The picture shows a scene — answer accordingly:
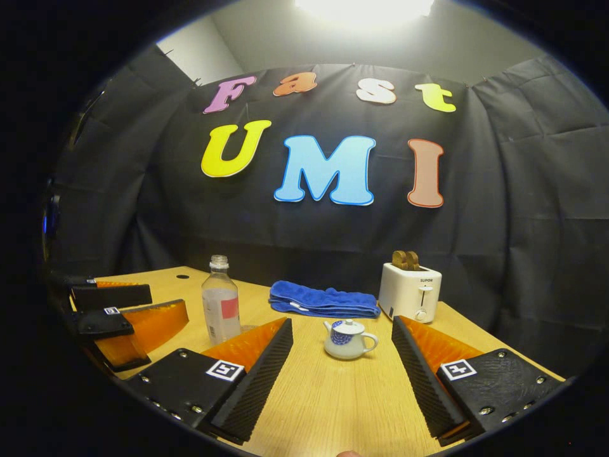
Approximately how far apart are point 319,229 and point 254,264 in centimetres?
28.9

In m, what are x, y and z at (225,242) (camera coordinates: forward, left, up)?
(0.750, 0.310, -0.057)

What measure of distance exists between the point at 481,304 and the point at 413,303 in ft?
1.250

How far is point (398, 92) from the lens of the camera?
72.3cm

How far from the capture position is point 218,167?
762mm

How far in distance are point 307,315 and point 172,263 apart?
2.163ft

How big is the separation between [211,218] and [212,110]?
25.83 inches

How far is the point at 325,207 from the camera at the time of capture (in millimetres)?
696

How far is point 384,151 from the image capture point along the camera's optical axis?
68.3 centimetres

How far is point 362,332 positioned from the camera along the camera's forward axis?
302mm

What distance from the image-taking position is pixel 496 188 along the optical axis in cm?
50.5

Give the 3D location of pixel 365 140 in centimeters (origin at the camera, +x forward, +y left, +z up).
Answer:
(69.8, -22.3, 39.2)

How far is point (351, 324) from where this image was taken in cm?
32.0

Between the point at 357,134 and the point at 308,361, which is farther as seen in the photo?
the point at 357,134

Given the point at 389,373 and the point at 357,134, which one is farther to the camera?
the point at 357,134

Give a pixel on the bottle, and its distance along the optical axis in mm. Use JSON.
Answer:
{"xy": [221, 308], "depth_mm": 265}

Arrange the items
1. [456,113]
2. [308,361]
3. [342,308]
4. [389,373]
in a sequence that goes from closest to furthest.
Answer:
1. [389,373]
2. [308,361]
3. [342,308]
4. [456,113]

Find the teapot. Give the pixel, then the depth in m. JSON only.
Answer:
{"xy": [349, 339], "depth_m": 0.297}

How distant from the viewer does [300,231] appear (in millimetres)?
707
